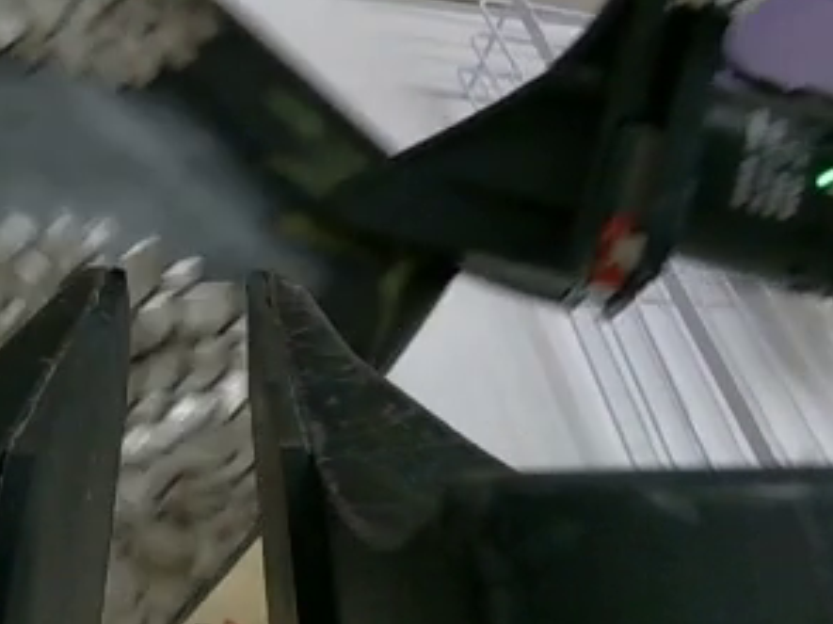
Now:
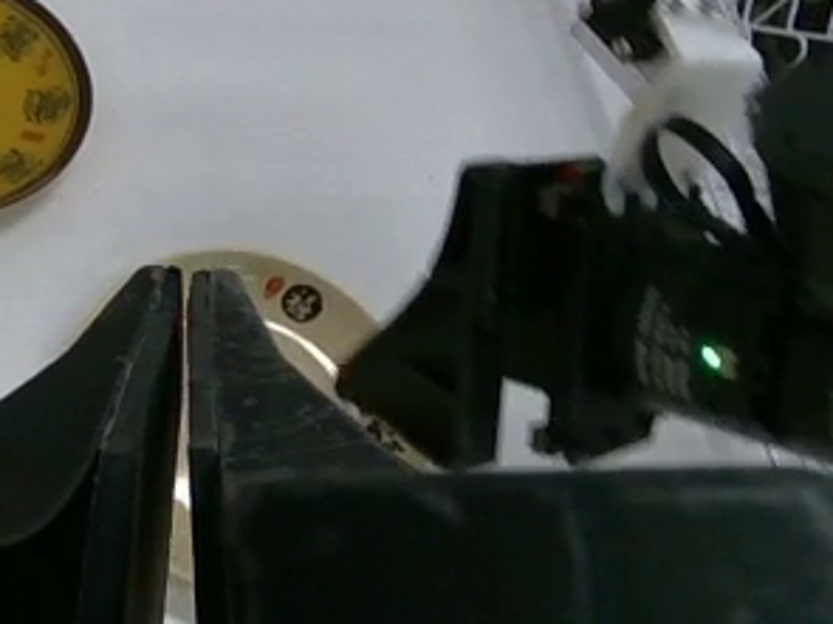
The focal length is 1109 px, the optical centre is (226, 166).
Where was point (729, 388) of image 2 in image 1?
moved
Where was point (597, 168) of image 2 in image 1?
moved
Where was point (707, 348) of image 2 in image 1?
moved
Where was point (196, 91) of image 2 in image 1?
hidden
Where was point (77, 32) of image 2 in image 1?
hidden
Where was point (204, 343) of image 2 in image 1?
on the gripper
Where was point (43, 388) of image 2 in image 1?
on the gripper
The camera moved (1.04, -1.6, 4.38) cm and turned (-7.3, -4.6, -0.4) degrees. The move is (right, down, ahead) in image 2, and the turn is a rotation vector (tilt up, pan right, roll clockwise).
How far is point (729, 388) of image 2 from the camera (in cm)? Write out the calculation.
In image 1: it moved, so can't triangulate
Estimated depth ≈ 30.2 cm
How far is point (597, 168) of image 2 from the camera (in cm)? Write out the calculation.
In image 1: it moved, so can't triangulate
Estimated depth ≈ 33.4 cm
